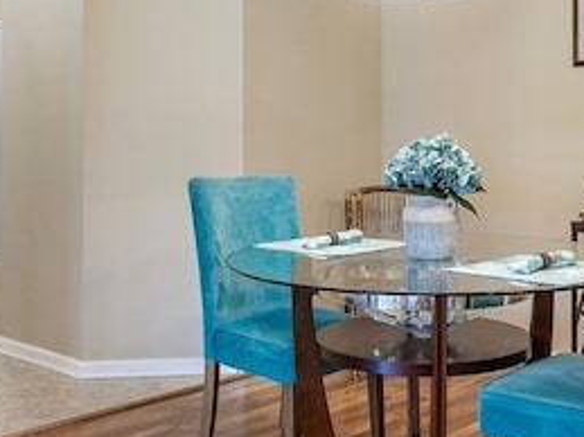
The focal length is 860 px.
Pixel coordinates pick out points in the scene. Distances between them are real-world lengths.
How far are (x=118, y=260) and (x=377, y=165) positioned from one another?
4.80 feet

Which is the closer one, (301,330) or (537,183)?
(301,330)

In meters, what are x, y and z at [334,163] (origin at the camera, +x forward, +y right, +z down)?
(4.45, 0.23, -0.29)

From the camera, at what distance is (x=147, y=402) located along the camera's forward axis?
3731 millimetres

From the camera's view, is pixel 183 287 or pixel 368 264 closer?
pixel 368 264

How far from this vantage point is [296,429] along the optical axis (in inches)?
106

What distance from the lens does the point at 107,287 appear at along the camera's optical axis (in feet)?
13.4

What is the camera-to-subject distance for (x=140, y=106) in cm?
401

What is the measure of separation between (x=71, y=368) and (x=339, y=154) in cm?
164

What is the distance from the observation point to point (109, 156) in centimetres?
402

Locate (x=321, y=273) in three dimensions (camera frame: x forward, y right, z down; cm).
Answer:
(238, 8, 15)

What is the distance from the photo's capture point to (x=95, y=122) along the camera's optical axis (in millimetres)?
3998

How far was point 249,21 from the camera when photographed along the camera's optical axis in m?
4.00

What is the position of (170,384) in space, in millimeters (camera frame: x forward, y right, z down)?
(3981, -527, 725)

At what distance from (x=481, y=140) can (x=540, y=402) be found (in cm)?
235

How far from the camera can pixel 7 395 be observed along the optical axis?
385cm

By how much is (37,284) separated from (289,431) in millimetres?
2060

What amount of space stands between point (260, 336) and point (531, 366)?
2.84ft

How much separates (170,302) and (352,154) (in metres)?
1.21

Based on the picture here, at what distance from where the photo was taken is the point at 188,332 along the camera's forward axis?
4.15 meters

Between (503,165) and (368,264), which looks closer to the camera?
(368,264)
